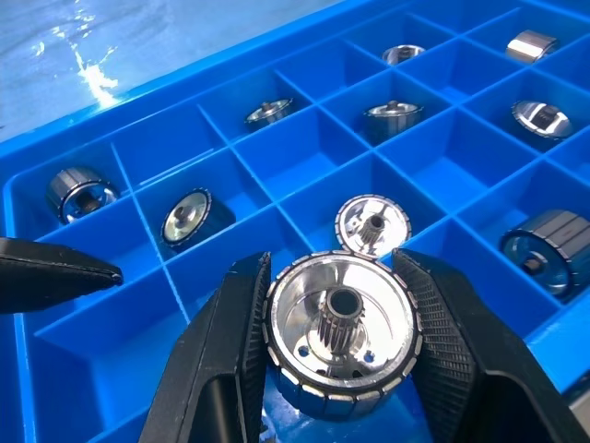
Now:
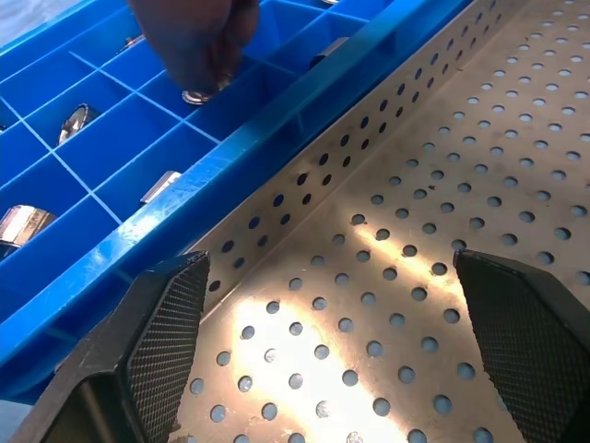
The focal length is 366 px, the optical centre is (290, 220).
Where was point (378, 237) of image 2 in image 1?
out of view
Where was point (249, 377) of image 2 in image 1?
out of view
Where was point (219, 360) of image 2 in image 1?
out of view
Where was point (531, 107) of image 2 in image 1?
out of view
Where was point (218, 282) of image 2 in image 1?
out of view
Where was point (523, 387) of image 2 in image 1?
on the gripper
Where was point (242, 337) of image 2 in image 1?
out of view
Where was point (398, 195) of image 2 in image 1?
out of view
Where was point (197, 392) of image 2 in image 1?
out of view
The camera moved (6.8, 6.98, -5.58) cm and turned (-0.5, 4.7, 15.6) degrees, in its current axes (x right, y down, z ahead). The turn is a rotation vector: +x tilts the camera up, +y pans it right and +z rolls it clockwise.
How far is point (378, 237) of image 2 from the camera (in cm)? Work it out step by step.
Same point in image 1: out of view, so can't triangulate
Estimated depth ≈ 19.2 cm
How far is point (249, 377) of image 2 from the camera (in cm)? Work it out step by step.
Same point in image 1: out of view, so can't triangulate
Estimated depth ≈ 16.5 cm
